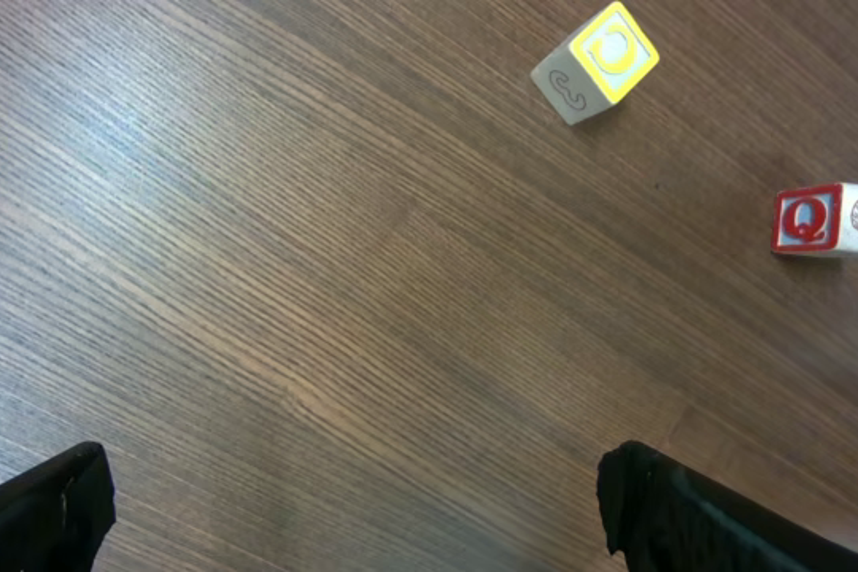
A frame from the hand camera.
Q1. The red-faced cube at <825, 213> on the left side of the tool?
A1. Nope

Q2. What's the approach distance from the fingertips to the letter-A cube at <606, 56> (m)?
A2. Around 0.147 meters

Q3. in the cam frame, jaws up or down toward the letter-A cube at <606, 56>
A3. Up

Q4. Estimate depth: the red-faced cube at <825, 213>. I need it in m.
A4. Around 0.228 meters

Q5. how much do we shift the wrist sideways to center the fingers on the letter-A cube at <606, 56>
I need it in m.
A5. 0.093 meters to the right

